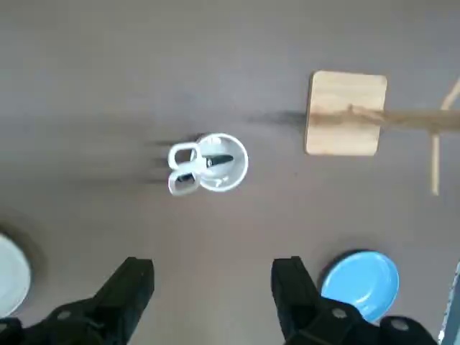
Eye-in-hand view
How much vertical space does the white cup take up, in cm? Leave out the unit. 13.1
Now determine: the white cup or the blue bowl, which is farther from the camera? blue bowl
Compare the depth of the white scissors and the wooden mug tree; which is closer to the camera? white scissors
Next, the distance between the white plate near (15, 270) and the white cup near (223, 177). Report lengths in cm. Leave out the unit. 42.5
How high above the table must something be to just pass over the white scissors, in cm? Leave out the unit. 13.3
